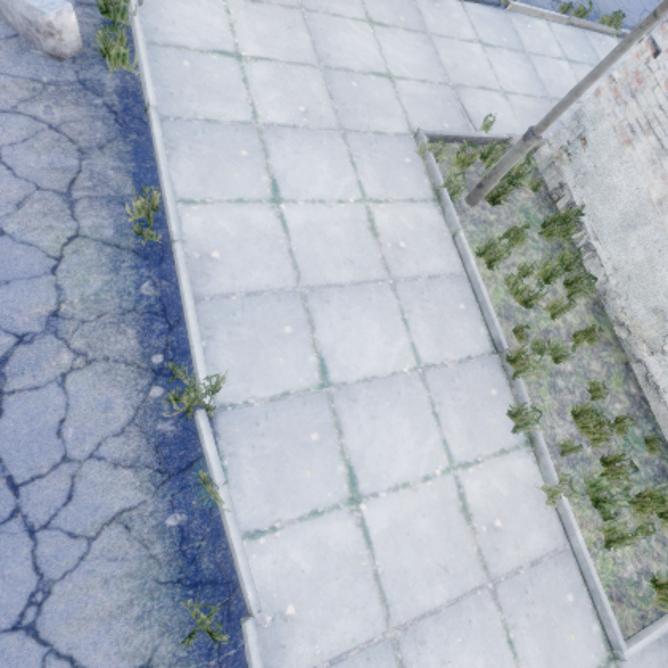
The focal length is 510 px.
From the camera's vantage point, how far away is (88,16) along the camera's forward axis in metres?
5.39

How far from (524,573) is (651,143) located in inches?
191

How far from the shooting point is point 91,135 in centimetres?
489

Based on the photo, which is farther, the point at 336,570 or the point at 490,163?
the point at 490,163

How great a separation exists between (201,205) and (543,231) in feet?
13.7

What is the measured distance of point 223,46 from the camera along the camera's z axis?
584cm

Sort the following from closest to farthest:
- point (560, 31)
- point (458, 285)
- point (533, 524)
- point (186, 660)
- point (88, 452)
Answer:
point (186, 660), point (88, 452), point (533, 524), point (458, 285), point (560, 31)

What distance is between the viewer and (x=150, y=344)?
4340 millimetres

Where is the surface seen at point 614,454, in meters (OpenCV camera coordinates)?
(3.16, 1.34, 5.41)

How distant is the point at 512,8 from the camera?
835cm

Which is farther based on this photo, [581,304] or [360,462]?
[581,304]

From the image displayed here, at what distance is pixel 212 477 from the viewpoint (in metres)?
3.99

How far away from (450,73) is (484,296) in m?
3.75

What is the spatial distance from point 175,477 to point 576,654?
3.78m

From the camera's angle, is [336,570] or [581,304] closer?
[336,570]

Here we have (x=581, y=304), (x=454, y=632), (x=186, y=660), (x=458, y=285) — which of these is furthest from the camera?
(x=581, y=304)

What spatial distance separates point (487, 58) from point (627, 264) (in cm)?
409

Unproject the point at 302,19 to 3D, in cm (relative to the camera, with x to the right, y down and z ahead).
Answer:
(-37, -407, 647)

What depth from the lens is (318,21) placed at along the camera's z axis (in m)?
6.56

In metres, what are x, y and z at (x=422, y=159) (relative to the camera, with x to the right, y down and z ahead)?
(1.14, -2.20, 6.20)

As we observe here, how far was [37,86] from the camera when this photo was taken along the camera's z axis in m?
4.91

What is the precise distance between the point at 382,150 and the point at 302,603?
4.78 meters

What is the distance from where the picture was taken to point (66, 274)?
14.3ft
